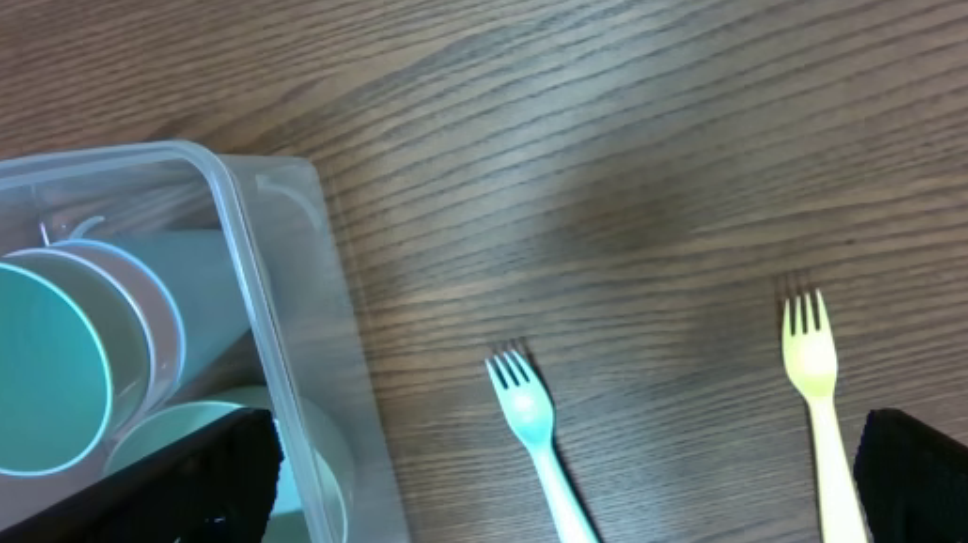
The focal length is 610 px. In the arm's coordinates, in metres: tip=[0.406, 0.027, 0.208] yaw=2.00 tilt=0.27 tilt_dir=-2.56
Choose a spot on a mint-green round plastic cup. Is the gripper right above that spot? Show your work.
Mint-green round plastic cup: at (34, 361)
Where the gripper would land: (578, 224)
Offset right in the image ~ -0.187 m
Offset up in the image ~ -0.034 m
Image right, in the arm's axes = (cos(yaw), sin(yaw)) = (cos(2.00), sin(2.00)) = (-0.416, 0.909)
Image up, in the arm's axes = (-sin(yaw), cos(yaw)) = (-0.909, -0.416)
Move = offset right * image right + offset up * image up = -0.187 * (-0.416, 0.909) + (-0.034) * (-0.909, -0.416) = (0.109, -0.156) m
New position = tip + move = (0.406, 0.027) + (0.109, -0.156) = (0.515, -0.129) m
Length of the move = sqrt(0.109**2 + (-0.156)**2) = 0.190 m
Lined up (within 0.02 m)? 0.190 >= 0.02, so no
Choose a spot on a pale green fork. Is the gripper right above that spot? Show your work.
Pale green fork: at (809, 344)
Where the gripper would land: (578, 224)
Offset right in the image ~ 0.116 m
Offset up in the image ~ -0.057 m
Image right, in the arm's axes = (cos(yaw), sin(yaw)) = (cos(2.00), sin(2.00)) = (-0.416, 0.909)
Image up, in the arm's axes = (-sin(yaw), cos(yaw)) = (-0.909, -0.416)
Move = offset right * image right + offset up * image up = 0.116 * (-0.416, 0.909) + (-0.057) * (-0.909, -0.416) = (0.004, 0.129) m
New position = tip + move = (0.406, 0.027) + (0.004, 0.129) = (0.410, 0.156) m
Length of the move = sqrt(0.004**2 + 0.129**2) = 0.129 m
Lined up (within 0.02 m)? 0.129 >= 0.02, so no
